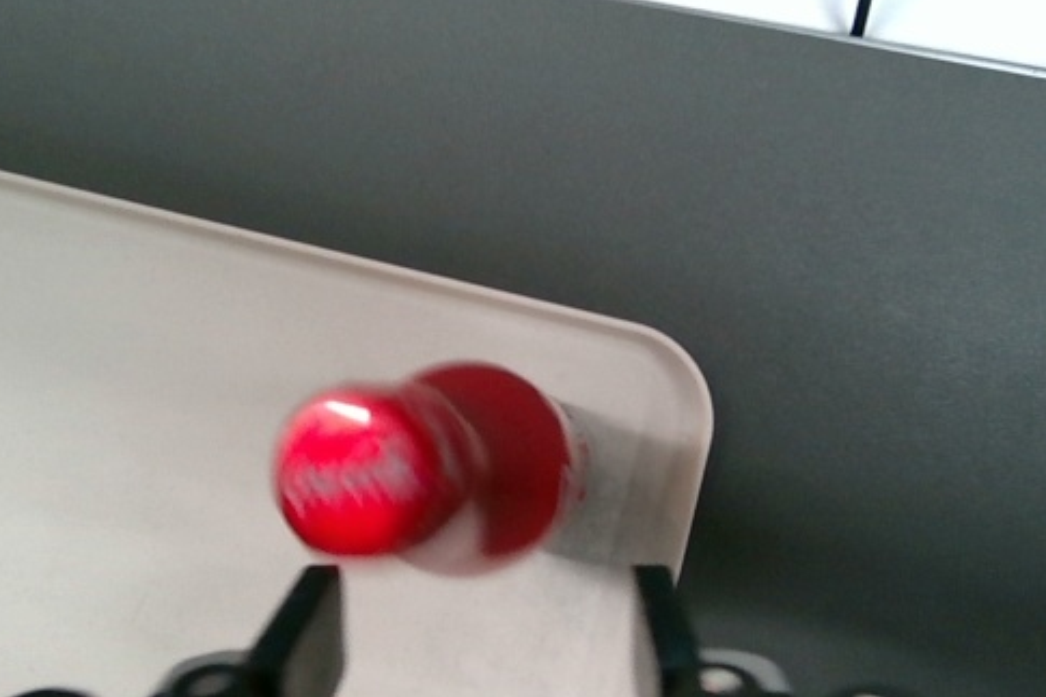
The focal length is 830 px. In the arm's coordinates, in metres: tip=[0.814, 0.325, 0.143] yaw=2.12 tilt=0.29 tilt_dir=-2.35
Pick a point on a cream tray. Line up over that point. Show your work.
Cream tray: pixel (42, 404)
Where the gripper would land: (500, 573)
Error right in the picture ~ -0.195 m
Error up in the picture ~ 0.050 m
Picture right, in the arm's axes = (cos(yaw), sin(yaw)) = (cos(2.12), sin(2.12)) = (-0.522, 0.853)
Picture up, in the arm's axes = (-sin(yaw), cos(yaw)) = (-0.853, -0.522)
Move = error right * picture right + error up * picture up = -0.195 * (-0.522, 0.853) + 0.050 * (-0.853, -0.522) = (0.059, -0.192) m
New position = tip + move = (0.814, 0.325) + (0.059, -0.192) = (0.873, 0.133) m
Length of the move = sqrt(0.059**2 + (-0.192)**2) = 0.201 m
Lined up before the move (within 0.02 m)? 0.201 >= 0.02, so no
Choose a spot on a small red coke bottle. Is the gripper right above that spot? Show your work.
Small red coke bottle: pixel (421, 471)
Where the gripper would land: (500, 573)
Error right in the picture ~ -0.005 m
Error up in the picture ~ 0.026 m
Picture right, in the arm's axes = (cos(yaw), sin(yaw)) = (cos(2.12), sin(2.12)) = (-0.522, 0.853)
Picture up, in the arm's axes = (-sin(yaw), cos(yaw)) = (-0.853, -0.522)
Move = error right * picture right + error up * picture up = -0.005 * (-0.522, 0.853) + 0.026 * (-0.853, -0.522) = (-0.020, -0.018) m
New position = tip + move = (0.814, 0.325) + (-0.020, -0.018) = (0.794, 0.307) m
Length of the move = sqrt((-0.020)**2 + (-0.018)**2) = 0.027 m
Lined up (within 0.02 m)? 0.027 >= 0.02, so no
